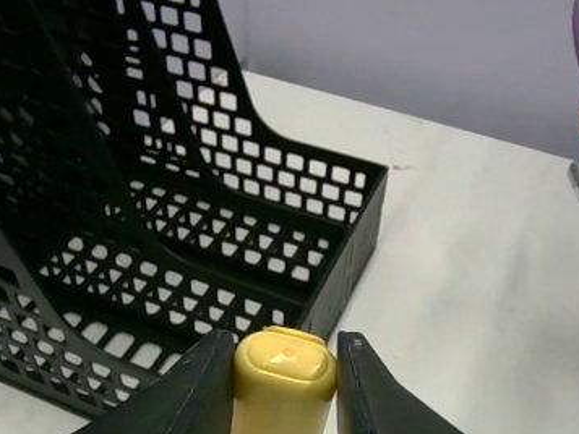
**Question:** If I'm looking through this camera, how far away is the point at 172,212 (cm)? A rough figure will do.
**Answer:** Roughly 58 cm from the viewpoint.

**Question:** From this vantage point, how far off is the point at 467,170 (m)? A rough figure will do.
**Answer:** It's roughly 0.66 m from the lens.

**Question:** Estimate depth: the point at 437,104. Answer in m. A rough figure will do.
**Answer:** About 0.76 m from the camera.

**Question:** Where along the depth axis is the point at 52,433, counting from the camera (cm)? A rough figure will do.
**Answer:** Around 41 cm.

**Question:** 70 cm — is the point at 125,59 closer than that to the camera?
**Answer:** yes

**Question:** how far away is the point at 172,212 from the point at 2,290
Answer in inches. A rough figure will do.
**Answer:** Roughly 9 in in a straight line.

